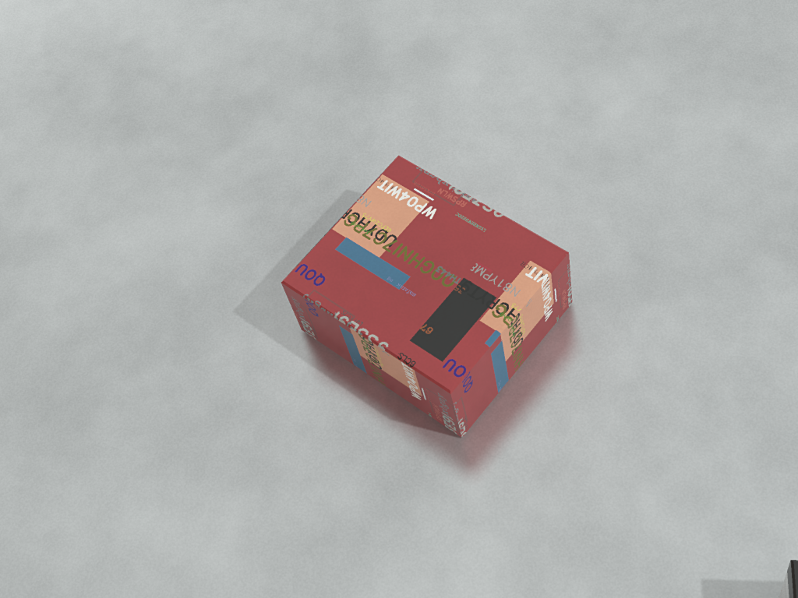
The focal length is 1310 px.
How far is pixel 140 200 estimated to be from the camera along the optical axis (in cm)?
56.7

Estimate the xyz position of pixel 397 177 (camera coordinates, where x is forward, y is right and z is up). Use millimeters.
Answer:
(505, 0, 47)

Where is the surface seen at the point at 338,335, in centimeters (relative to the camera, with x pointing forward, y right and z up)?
(49.2, -2.3, -1.4)

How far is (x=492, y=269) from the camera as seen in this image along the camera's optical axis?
0.478 meters

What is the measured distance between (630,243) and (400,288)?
0.331 ft

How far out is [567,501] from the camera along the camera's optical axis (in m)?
0.468

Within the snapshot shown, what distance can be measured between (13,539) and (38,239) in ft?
0.448

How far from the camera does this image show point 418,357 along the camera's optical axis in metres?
0.463

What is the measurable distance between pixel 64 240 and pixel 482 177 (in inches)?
7.12

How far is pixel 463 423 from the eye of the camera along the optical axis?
18.89 inches

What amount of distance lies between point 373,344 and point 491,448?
0.194 ft

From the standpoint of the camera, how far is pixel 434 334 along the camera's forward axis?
1.533ft

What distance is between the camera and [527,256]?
1.568ft

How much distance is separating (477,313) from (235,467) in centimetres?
11.0

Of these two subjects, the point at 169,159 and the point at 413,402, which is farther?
the point at 169,159

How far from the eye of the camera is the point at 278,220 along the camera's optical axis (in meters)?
0.550

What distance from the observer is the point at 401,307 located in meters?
0.475

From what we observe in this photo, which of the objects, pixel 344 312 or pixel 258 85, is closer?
pixel 344 312

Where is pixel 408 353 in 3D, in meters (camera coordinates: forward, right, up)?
(0.465, 0.003, -0.019)

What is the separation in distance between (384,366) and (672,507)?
0.376 ft
